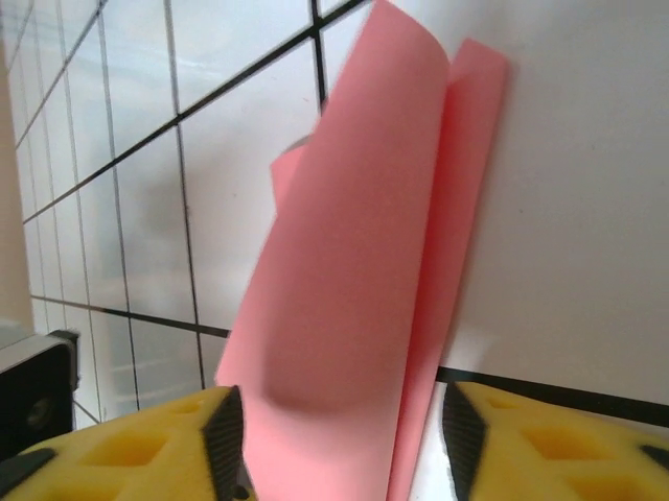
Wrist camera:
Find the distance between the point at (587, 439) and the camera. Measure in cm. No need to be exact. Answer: 7 cm
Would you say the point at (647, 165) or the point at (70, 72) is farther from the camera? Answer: the point at (70, 72)
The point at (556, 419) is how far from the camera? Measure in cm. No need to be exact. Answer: 7 cm
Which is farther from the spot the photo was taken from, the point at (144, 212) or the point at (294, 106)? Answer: the point at (144, 212)
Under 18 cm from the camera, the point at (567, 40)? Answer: yes
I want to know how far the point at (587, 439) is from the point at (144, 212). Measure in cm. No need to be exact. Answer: 23 cm
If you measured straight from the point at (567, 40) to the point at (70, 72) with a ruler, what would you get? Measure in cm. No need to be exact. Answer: 37 cm
